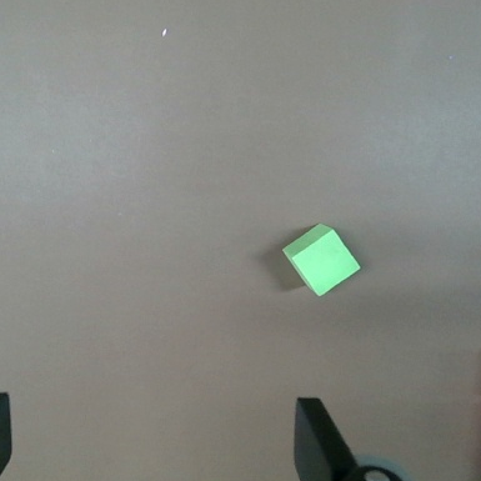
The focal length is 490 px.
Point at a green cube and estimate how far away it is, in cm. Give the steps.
Position in the image: (320, 256)
Endpoints: (304, 235), (338, 283)
Size in pixels = √((338 - 304)² + (283 - 235)²) = 59 px
True size ≈ 7.1 cm
Depth = focal length × true size / size in pixels = 490 × 7.1 / 59 = 59.0 cm
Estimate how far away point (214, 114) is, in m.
0.621
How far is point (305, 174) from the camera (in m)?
0.628
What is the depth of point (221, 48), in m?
0.612
